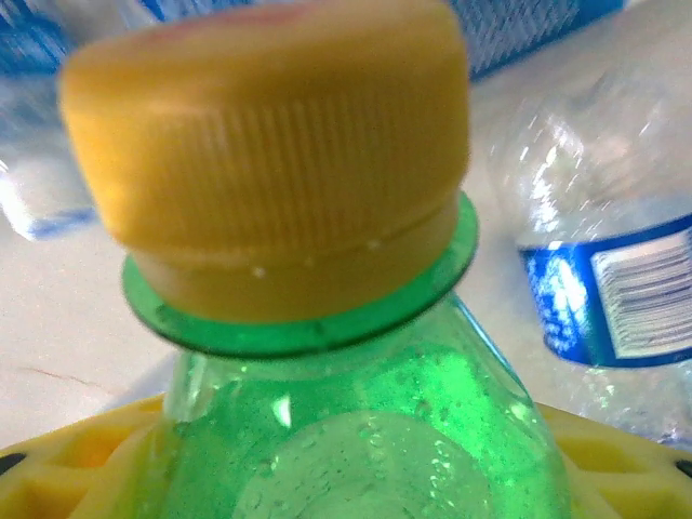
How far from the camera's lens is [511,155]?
17.1cm

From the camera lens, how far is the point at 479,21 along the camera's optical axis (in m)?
0.120

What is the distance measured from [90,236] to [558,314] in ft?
0.662

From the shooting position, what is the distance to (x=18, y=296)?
0.676 ft

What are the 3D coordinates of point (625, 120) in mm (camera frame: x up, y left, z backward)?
(55, -112, -167)

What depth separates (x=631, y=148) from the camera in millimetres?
166

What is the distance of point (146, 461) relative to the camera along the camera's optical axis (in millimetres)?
64

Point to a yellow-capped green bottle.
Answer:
[357,455]

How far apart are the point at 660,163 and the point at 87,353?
0.267 m

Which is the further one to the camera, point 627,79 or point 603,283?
point 627,79

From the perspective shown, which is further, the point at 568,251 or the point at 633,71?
the point at 633,71

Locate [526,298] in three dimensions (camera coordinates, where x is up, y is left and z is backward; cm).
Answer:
(-1.7, -7.7, -17.9)

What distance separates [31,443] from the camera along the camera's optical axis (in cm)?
6.8

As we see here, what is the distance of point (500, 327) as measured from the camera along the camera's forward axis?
18.2 cm

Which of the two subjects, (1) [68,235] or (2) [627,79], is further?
(1) [68,235]

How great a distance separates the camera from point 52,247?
201mm

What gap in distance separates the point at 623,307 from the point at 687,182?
0.078 meters

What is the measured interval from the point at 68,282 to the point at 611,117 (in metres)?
0.250
